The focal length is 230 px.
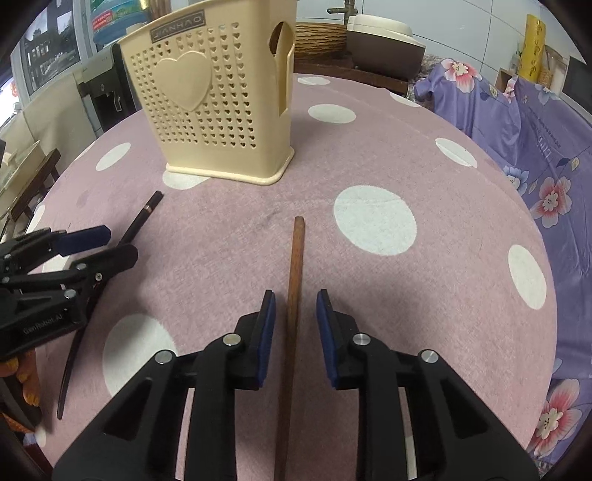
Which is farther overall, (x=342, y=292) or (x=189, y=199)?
(x=189, y=199)

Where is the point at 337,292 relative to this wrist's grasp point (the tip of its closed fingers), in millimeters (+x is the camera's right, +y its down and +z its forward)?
(24, -4, 4)

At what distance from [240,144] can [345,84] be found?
355 millimetres

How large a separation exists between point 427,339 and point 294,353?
8.0cm

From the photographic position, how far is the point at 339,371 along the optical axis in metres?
0.066

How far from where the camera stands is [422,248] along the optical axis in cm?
15.1

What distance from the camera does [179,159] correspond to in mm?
196

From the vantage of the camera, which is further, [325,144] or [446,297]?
[325,144]

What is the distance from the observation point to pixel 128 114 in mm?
631

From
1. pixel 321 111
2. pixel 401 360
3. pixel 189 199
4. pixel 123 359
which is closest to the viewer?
pixel 401 360

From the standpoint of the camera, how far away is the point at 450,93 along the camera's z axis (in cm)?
41.3

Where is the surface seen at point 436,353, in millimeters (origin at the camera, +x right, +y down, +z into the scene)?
(52, 42, 64)

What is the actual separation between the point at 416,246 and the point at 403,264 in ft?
0.070

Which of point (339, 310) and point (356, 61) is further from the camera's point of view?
point (356, 61)

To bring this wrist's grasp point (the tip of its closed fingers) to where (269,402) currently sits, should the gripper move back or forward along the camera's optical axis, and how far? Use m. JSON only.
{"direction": "back", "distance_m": 0.034}

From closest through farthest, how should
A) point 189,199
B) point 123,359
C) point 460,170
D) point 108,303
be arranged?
point 123,359, point 108,303, point 189,199, point 460,170

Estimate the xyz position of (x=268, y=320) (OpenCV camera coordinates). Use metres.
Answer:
(-0.012, 0.036, 0.095)

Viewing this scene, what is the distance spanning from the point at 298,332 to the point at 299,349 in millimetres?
10

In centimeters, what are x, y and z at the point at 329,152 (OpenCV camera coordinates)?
(3.5, -8.8, 21.9)

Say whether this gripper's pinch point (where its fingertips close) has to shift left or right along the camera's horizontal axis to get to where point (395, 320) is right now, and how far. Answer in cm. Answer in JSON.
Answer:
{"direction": "right", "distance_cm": 5.9}

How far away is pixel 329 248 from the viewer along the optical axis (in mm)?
152

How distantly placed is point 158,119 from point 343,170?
0.180 m

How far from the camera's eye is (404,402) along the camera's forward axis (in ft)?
0.294

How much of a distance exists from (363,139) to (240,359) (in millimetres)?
251

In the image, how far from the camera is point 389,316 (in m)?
0.123

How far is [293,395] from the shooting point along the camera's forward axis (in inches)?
3.86

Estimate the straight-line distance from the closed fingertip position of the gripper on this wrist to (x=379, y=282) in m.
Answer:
0.053
